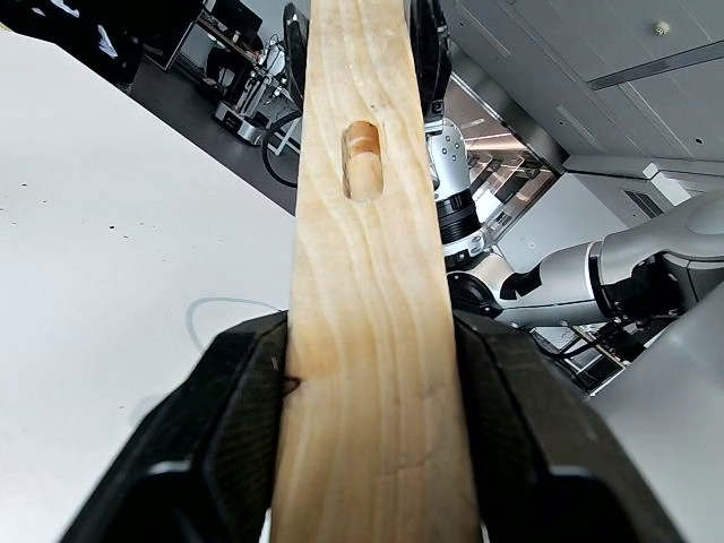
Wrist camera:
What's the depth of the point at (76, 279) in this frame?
Roughly 25.0 centimetres.

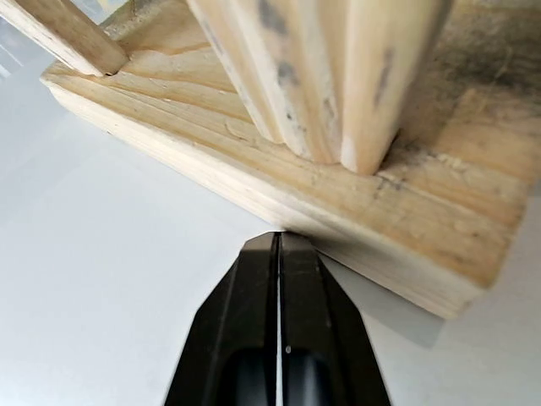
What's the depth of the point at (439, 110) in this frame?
Roughly 7.3 centimetres.

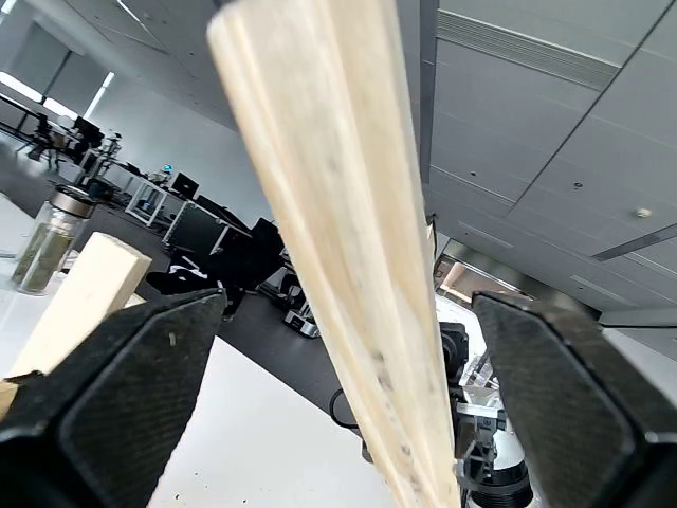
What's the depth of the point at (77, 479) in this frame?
Roughly 4.5 centimetres.

